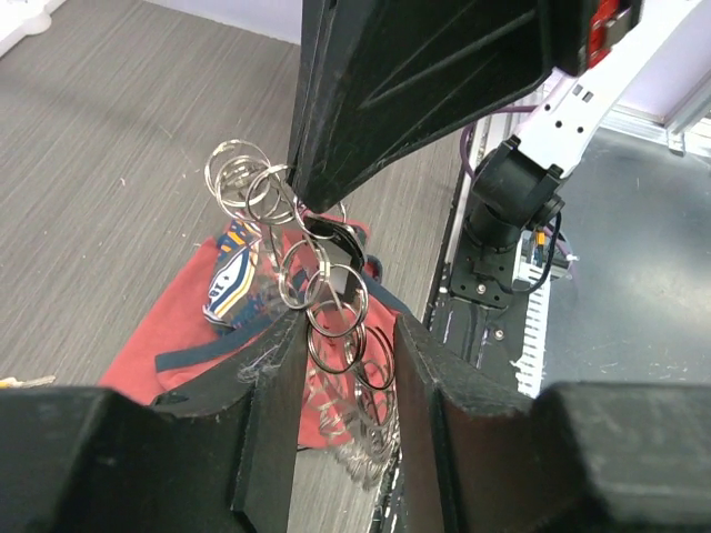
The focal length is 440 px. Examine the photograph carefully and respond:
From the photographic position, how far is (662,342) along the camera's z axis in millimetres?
491

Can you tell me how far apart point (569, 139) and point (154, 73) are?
0.555m

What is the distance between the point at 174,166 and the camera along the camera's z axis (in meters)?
0.545

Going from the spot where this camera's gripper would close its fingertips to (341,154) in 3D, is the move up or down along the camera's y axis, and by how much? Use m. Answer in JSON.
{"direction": "up", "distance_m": 0.049}

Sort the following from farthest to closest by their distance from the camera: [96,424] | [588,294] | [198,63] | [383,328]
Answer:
[198,63], [588,294], [383,328], [96,424]

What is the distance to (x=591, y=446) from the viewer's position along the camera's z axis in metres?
0.034

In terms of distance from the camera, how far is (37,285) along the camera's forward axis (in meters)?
0.457

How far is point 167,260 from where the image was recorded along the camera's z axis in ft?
1.589

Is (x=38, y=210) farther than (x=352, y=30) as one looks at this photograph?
Yes

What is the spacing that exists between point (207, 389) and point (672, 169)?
74.5cm

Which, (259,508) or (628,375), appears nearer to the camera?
(259,508)

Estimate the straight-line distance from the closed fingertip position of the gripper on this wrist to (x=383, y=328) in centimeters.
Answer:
27.9

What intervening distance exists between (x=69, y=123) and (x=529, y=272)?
61.2 cm

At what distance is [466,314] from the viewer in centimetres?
48.6

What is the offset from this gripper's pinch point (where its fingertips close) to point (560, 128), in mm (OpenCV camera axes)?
(183, -141, 232)

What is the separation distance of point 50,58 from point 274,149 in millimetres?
359

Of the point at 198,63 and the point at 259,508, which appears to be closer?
the point at 259,508

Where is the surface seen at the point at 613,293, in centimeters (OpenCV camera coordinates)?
(30.9, 3.0, 51.6)

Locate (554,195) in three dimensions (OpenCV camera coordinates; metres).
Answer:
(0.191, -0.069, 0.415)

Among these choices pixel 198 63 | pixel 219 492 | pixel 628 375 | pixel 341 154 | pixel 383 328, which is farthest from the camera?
pixel 198 63

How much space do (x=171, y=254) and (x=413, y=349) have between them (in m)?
0.442

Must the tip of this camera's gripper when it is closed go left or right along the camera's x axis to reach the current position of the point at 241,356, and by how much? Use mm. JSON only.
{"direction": "left", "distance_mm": 24}

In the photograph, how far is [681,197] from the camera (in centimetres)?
59.8

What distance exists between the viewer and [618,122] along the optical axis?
64.9cm

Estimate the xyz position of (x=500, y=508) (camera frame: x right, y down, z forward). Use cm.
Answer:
(1.8, 3.0, 5.3)

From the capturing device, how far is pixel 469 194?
1.838ft
